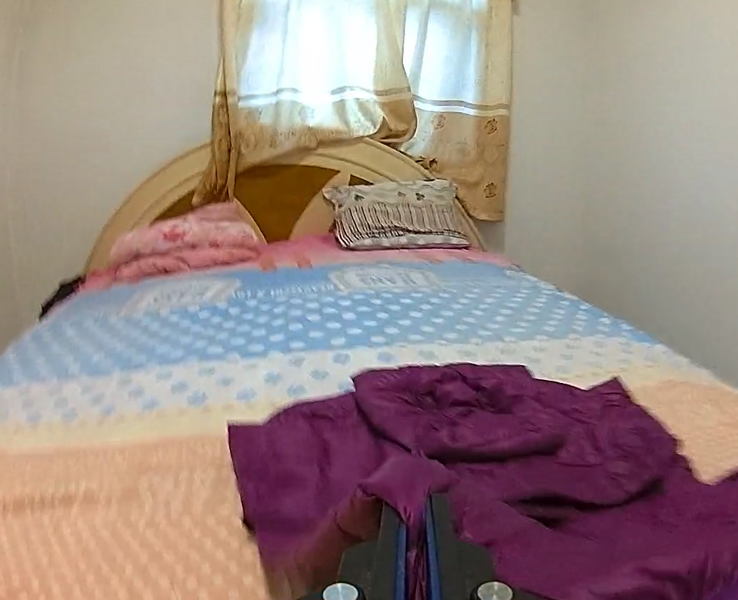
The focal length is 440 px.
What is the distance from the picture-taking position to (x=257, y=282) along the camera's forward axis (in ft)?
3.983

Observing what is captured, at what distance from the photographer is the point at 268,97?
1.749 meters

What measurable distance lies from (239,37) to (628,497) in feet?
6.882

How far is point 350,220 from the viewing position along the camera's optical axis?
1.780m

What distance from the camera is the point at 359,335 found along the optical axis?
31.55 inches

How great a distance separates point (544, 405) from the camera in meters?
0.482

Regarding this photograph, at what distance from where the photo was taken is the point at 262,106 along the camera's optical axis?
175.8 centimetres

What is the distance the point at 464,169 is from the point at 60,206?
77.90 inches

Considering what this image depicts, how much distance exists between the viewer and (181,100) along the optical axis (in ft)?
5.675

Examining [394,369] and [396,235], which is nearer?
[394,369]

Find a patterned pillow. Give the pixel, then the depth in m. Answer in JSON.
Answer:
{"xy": [398, 216], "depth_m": 1.807}

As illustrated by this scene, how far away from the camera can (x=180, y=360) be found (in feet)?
2.287

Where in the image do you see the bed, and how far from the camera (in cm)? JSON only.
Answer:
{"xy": [49, 508], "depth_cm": 33.3}

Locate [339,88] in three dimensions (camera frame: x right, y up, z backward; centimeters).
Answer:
(-14.4, 94.6, -177.9)

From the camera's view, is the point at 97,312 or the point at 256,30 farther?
the point at 256,30

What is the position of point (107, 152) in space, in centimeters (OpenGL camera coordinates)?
(-122.4, 75.3, -171.9)

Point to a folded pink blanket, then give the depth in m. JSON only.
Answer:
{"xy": [178, 244], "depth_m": 1.426}

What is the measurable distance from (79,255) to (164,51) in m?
1.034

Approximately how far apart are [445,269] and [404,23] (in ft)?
4.211

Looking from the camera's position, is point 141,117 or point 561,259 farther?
point 561,259

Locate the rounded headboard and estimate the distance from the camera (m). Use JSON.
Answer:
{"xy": [156, 186], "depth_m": 1.791}

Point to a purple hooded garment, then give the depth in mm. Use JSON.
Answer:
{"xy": [513, 443], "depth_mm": 384}
